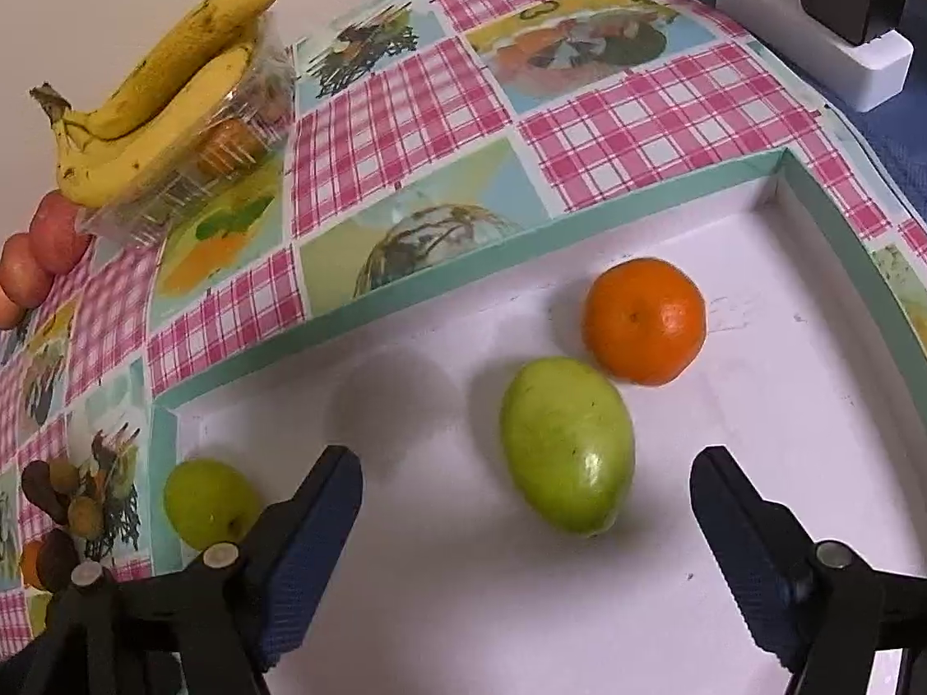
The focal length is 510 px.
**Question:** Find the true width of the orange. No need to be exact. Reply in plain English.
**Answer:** The orange is roughly 38 millimeters across.

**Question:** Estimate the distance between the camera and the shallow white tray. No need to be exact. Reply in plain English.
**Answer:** The distance from the camera to the shallow white tray is 141 millimeters.

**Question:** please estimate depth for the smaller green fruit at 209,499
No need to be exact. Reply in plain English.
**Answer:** From the lens, the smaller green fruit at 209,499 is about 155 millimeters away.

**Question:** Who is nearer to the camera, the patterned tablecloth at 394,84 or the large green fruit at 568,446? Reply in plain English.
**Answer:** Measured from the camera, the closer of the patterned tablecloth and the large green fruit at 568,446 is the large green fruit.

